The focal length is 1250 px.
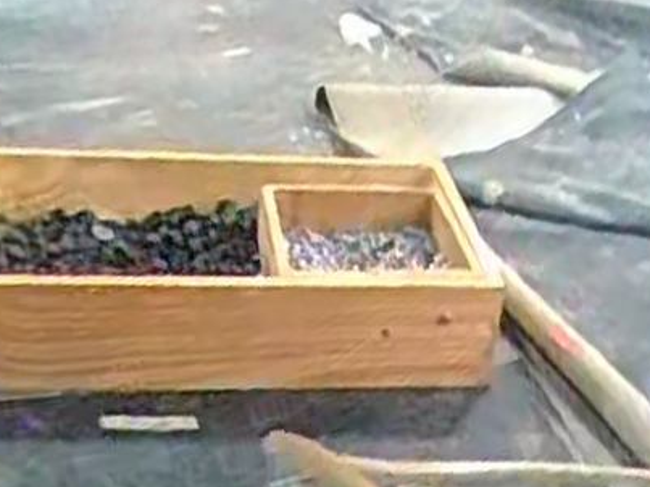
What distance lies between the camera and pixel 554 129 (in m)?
1.238

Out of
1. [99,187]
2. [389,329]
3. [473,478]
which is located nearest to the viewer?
[473,478]

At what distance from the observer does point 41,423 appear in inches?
30.40

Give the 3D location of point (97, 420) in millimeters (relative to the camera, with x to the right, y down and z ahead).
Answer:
(-141, 110, 782)

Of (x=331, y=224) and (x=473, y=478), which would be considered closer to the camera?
(x=473, y=478)

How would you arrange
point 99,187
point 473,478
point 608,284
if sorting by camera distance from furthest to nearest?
1. point 608,284
2. point 99,187
3. point 473,478

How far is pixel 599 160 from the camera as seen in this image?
123.2 cm

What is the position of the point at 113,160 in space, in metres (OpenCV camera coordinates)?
(-0.155, -0.061, 0.924)

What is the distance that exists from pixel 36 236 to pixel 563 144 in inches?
21.94

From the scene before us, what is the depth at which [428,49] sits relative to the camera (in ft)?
5.055

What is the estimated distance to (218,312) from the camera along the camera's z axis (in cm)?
79.0

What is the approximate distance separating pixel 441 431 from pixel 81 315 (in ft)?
0.824

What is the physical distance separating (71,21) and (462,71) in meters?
0.472

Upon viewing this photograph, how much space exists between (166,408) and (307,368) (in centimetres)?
9.7

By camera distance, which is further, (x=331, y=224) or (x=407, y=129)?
(x=407, y=129)

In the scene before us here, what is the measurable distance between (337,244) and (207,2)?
0.725 meters

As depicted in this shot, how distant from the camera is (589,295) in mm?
998

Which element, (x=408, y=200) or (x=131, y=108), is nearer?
(x=408, y=200)

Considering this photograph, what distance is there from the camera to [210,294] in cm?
78.4

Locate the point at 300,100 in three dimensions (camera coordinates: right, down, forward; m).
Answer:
(-0.025, -0.150, 1.318)

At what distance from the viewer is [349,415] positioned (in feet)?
2.794

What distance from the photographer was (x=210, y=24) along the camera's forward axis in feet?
5.031
